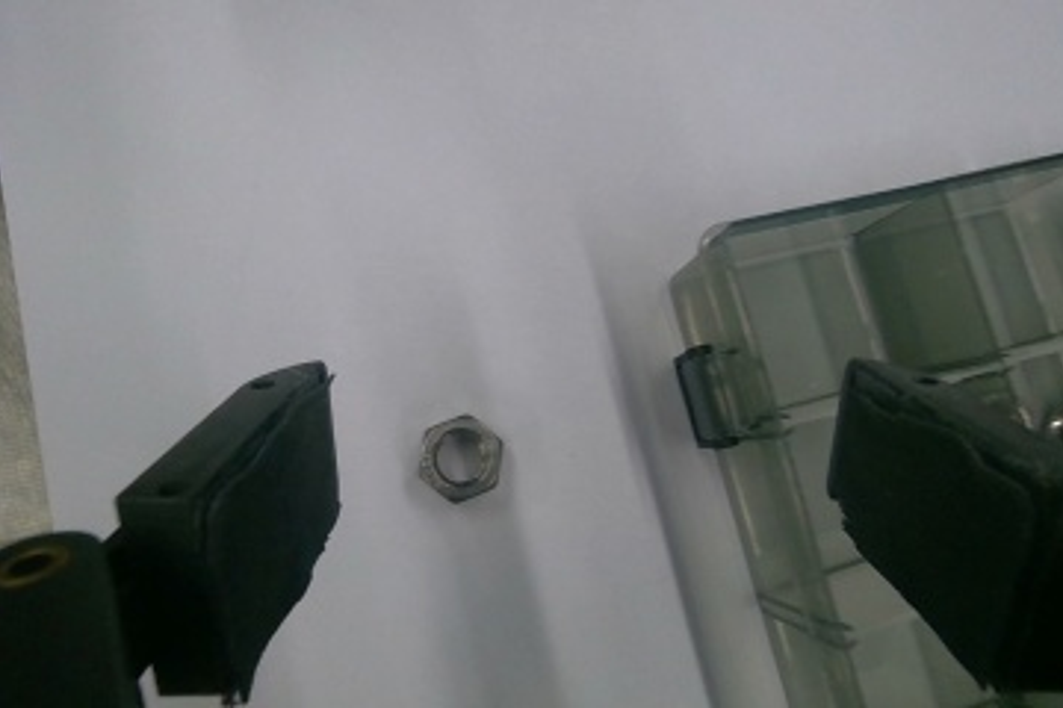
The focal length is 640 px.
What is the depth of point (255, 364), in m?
0.174
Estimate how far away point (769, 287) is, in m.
0.198
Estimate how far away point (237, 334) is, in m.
0.175
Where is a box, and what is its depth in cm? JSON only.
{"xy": [919, 296], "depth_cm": 17.9}
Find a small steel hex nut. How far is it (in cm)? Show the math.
Pixel: (465, 455)
Endpoints: (420, 478), (499, 439)
Size in the image = sqrt((499 - 420)**2 + (478 - 439)**2) = 88 px
Physical size ~ 2.3 cm
Distance = focal length * physical size / size in the image = 640 * 2.3 / 88 = 16.7 cm
